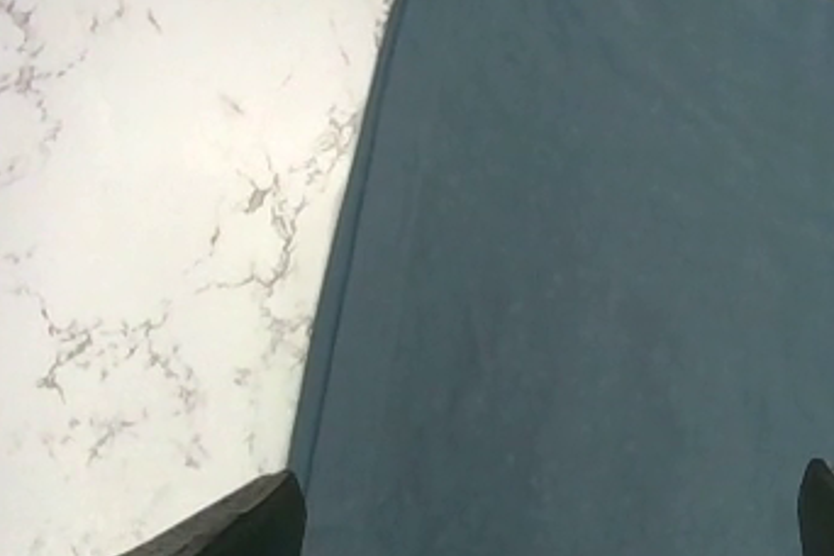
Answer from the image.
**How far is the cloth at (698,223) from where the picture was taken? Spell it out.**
forty-two centimetres

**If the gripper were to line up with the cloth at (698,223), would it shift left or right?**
right

